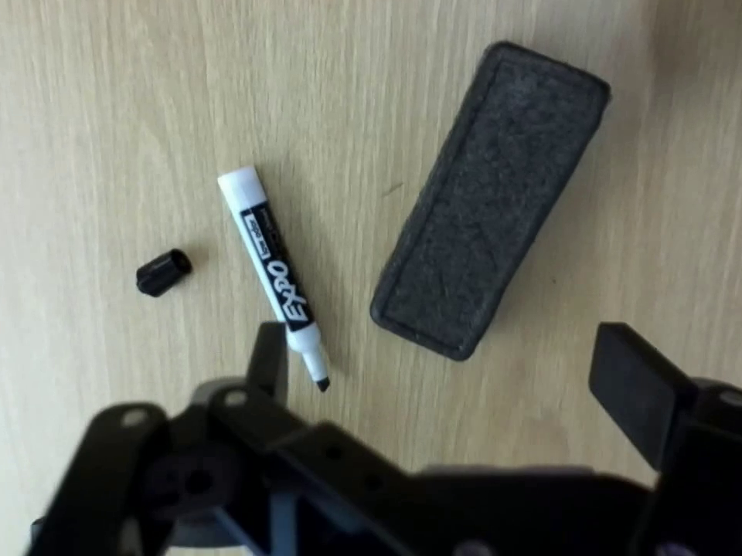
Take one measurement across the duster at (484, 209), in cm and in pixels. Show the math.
True size ≈ 11.9 cm
Edge pixels: (421, 345), (555, 60)
Size in pixels = √((555 - 421)² + (345 - 60)²) = 315 px
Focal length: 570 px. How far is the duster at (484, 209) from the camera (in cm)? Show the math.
Distance from the camera = focal length · true size / size in pixels = 570 · 11.9 / 315 = 21.5 cm
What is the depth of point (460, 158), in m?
0.21
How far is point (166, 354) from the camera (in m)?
0.32
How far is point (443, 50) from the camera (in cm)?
23.7
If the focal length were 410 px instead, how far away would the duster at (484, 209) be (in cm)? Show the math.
Distance from the camera = focal length · true size / size in pixels = 410 · 11.9 / 315 = 15.5 cm
